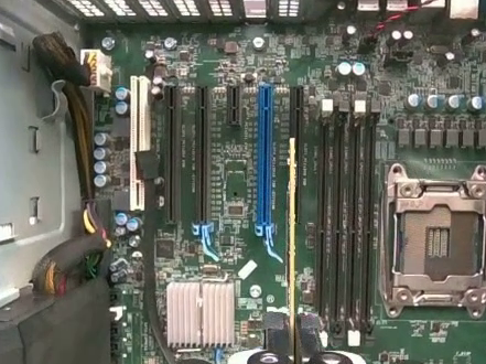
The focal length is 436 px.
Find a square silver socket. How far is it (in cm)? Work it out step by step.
Pixel: (440, 243)
Opposite edges: (437, 180), (437, 306)
Size in the image = 306 − 180 = 126 px
Real size ≈ 8.3 cm
Distance from the camera = focal length × real size / size in the image = 436 × 8.3 / 126 = 28.7 cm
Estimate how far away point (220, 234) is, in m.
0.29
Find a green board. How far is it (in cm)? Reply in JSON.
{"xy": [233, 189], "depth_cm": 29.2}
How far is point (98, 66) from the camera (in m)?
0.27
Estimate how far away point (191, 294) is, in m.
0.29
